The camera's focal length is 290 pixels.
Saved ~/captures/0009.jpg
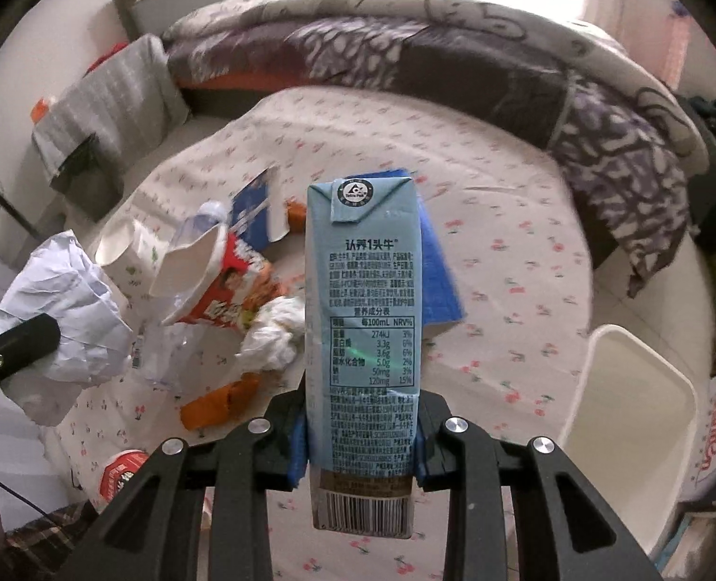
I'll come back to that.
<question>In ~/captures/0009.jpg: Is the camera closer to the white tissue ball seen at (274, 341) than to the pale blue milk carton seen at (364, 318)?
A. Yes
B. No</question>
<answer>B</answer>
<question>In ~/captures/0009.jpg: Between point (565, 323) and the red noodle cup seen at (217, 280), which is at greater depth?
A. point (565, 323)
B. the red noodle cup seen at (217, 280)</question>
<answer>A</answer>
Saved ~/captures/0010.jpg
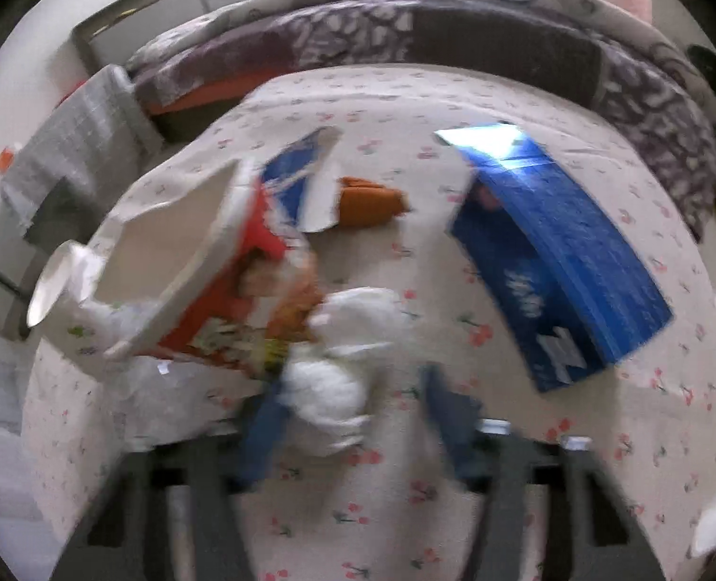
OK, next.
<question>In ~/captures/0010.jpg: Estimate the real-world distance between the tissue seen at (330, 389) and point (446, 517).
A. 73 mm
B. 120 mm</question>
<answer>A</answer>
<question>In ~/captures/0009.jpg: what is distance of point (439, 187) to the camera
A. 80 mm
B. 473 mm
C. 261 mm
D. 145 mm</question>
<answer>C</answer>
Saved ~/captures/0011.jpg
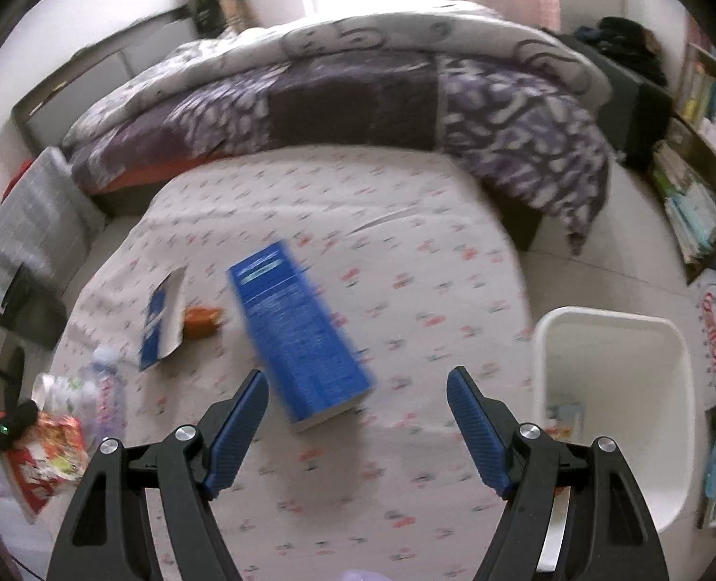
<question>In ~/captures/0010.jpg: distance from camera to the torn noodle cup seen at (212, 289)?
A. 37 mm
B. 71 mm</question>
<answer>B</answer>
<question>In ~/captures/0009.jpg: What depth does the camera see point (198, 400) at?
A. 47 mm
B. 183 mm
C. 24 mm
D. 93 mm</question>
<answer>B</answer>
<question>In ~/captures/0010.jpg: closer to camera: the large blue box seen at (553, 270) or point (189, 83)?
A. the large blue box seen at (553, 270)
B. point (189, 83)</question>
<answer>A</answer>
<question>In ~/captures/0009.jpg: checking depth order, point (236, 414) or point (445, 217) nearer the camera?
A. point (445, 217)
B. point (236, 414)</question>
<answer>B</answer>
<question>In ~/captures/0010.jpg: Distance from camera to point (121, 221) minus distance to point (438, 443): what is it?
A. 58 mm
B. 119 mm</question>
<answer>B</answer>
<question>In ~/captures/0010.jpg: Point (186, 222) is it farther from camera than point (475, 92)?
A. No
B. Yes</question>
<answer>A</answer>
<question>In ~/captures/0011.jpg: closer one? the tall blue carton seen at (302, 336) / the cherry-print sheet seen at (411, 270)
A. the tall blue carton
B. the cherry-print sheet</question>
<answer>A</answer>
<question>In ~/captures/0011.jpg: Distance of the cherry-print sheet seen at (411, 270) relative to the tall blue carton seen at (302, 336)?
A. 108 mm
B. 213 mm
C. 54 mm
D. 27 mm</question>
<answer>A</answer>
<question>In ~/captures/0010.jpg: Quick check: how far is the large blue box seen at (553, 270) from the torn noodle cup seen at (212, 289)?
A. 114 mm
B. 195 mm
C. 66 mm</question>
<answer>A</answer>
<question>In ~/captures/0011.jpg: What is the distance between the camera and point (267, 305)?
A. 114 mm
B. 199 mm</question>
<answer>B</answer>
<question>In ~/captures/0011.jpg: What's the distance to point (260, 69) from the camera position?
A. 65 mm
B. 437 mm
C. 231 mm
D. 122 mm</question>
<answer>B</answer>
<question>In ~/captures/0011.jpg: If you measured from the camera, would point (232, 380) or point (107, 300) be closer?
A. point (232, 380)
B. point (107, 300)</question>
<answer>A</answer>
